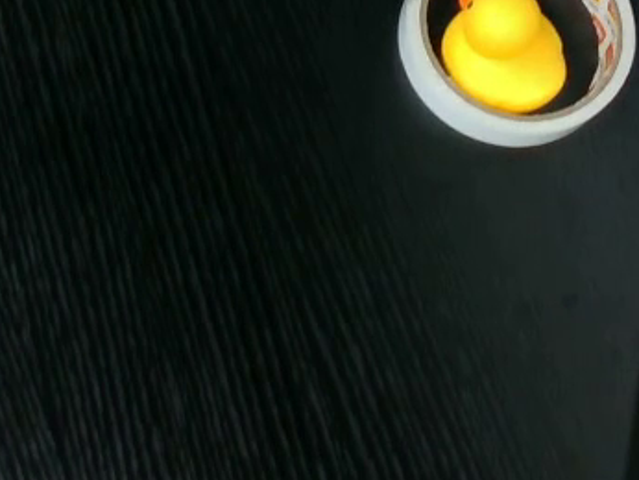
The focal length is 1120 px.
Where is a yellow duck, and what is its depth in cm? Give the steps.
Position in the image: (501, 50)
Edges: (450, 23), (566, 69)
Size in the image = √((566 - 450)² + (69 - 23)²) = 125 px
True size ≈ 5.1 cm
Distance = focal length × true size / size in the image = 1120 × 5.1 / 125 = 45.7 cm
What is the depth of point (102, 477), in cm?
40.9
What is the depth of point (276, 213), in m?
0.443
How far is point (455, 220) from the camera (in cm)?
45.0
